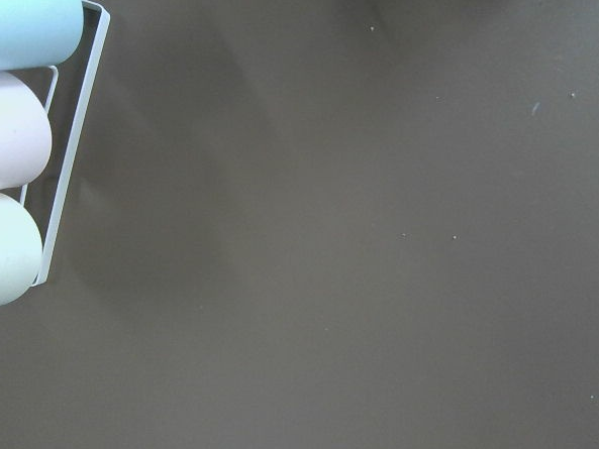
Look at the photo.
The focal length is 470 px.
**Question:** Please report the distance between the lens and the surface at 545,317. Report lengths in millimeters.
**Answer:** about 392 mm

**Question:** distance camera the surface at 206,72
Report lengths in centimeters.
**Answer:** about 37.5 cm

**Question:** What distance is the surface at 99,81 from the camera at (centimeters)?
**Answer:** about 37.2 cm

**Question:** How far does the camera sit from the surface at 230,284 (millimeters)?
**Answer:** about 382 mm

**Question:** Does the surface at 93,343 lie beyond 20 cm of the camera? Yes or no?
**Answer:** yes

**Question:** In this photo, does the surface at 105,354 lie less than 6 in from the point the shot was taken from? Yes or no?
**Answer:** no

